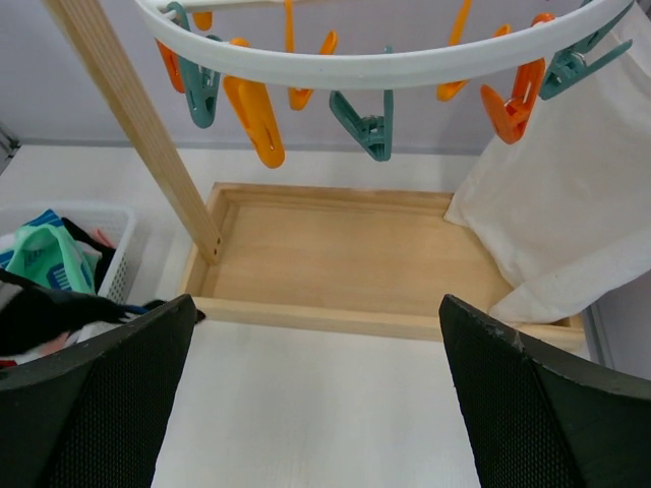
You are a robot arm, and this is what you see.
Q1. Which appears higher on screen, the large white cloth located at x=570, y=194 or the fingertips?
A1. the large white cloth located at x=570, y=194

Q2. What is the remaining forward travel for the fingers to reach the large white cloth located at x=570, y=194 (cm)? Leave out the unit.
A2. 25.9

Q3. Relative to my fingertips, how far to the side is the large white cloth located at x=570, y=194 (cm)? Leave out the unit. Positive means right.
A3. +28.7

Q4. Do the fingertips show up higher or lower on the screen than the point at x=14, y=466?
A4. higher

